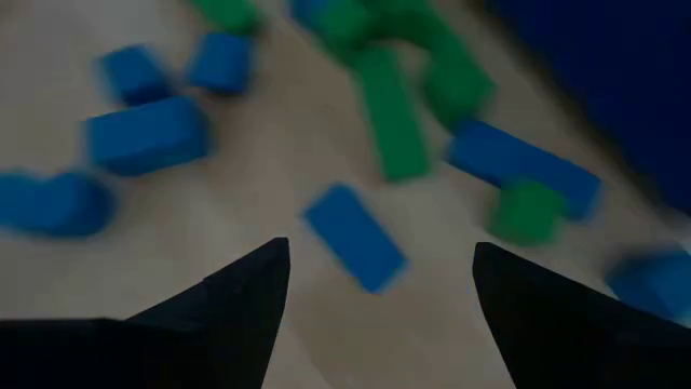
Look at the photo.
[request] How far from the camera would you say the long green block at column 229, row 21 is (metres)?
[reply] 0.239m
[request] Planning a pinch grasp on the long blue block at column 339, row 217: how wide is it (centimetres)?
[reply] 2.9cm
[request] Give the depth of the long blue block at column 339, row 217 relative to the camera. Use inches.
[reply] 7.8in
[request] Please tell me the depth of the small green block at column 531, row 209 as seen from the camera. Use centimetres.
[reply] 19.1cm
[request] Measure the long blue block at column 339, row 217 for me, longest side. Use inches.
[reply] 2.5in
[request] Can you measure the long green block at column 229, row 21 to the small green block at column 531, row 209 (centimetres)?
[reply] 22.7cm
